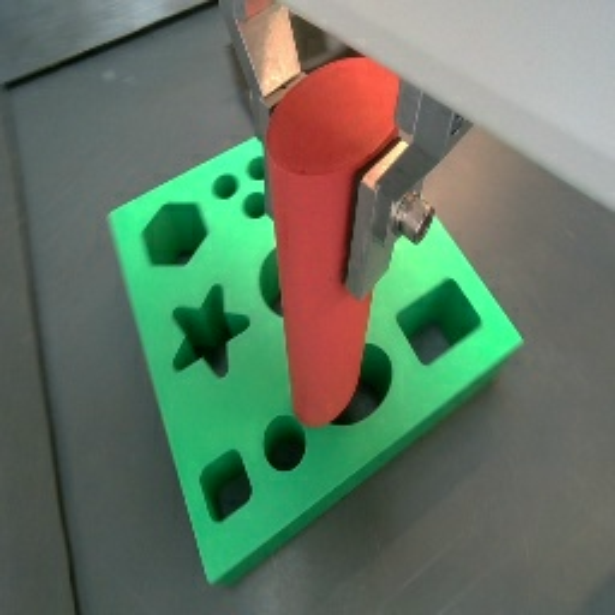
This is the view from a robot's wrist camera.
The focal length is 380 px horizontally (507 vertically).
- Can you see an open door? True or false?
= false
- At what distance from the camera does the rod appear (centimetres)? Leave out the unit. If something is missing from the image, reply "unknown".
= 13.7
- Distance from camera: which is greater, the spot at x=15, y=342 or the spot at x=44, y=138?
= spot at x=44, y=138
- Give a pixel on the star, and its distance along the optical axis in centimetres. If something is missing from the image, reply "unknown".
= x=207, y=337, 29.6 cm
- The square at x=440, y=320 — depth (centimetres)? Leave out the unit. If something is missing from the image, reply "unknown".
= 30.8
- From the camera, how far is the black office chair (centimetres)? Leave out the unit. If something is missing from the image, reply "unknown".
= unknown
